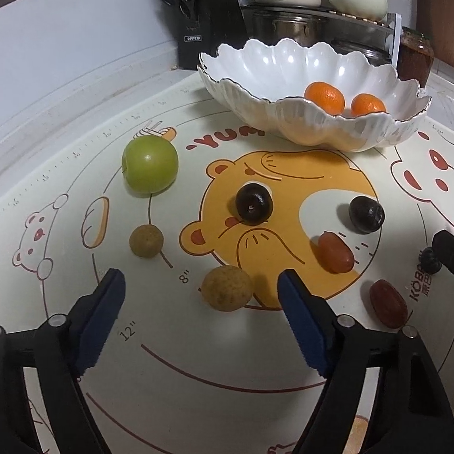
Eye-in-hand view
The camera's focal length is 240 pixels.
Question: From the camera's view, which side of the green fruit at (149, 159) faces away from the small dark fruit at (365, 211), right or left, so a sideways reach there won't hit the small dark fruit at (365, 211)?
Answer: Left.

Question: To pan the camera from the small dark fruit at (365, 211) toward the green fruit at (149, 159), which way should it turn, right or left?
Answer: Left.

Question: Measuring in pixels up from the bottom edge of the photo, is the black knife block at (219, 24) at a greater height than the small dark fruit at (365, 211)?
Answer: Yes.

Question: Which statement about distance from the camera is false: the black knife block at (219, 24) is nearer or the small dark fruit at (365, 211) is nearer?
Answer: The black knife block is nearer.

